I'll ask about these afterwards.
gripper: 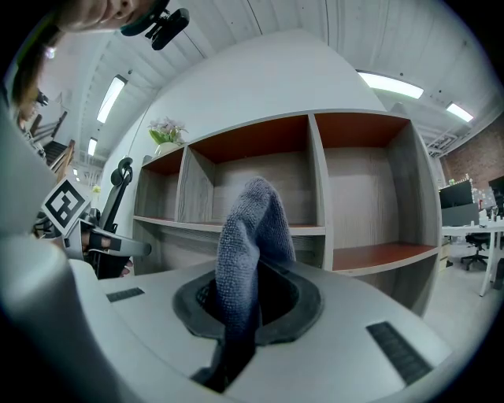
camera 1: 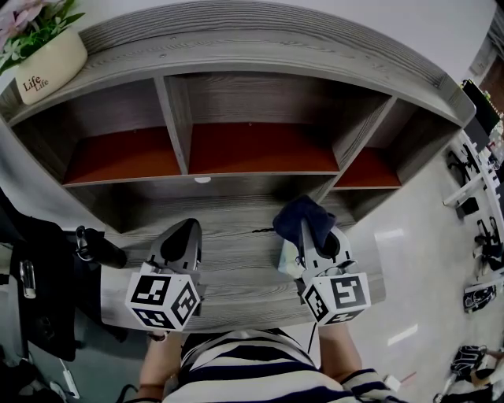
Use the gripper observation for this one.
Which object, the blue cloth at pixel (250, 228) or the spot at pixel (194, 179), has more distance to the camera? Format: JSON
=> {"result": "spot at pixel (194, 179)"}
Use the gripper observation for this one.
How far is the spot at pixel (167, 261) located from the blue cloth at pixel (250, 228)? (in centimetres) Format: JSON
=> {"result_cm": 57.9}
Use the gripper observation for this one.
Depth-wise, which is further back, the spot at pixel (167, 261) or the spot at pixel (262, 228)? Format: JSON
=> {"result": "spot at pixel (167, 261)"}
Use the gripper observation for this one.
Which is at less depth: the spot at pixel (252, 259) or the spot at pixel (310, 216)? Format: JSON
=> {"result": "spot at pixel (252, 259)"}
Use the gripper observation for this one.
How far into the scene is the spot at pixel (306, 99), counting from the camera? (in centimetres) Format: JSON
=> {"result_cm": 31.7}
